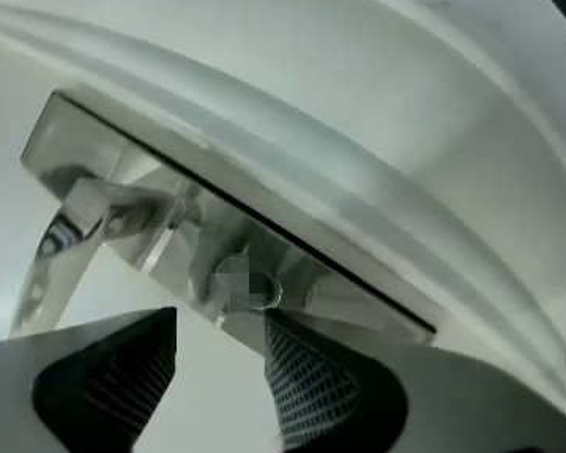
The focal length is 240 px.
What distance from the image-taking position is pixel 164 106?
0.332ft

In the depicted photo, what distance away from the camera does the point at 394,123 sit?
10.2cm

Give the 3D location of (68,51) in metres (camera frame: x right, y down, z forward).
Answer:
(-0.135, -0.116, 0.089)

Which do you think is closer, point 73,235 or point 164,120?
point 73,235

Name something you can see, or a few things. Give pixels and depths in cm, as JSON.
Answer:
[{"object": "lock plate", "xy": [227, 220], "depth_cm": 12.9}]

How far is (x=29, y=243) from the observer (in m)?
0.126

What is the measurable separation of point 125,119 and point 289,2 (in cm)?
12.3

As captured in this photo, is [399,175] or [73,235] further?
[399,175]

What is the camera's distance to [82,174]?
12.1 centimetres

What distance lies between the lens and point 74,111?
116mm

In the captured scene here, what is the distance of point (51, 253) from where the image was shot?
67 mm

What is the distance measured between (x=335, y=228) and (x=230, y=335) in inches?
3.48

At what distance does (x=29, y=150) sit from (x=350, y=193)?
0.238m

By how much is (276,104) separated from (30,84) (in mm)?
226

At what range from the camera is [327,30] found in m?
0.090

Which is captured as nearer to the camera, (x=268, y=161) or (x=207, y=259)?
(x=268, y=161)

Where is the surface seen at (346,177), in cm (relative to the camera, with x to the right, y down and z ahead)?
(2.9, -2.2, 11.1)

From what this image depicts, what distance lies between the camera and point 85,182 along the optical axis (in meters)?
0.075
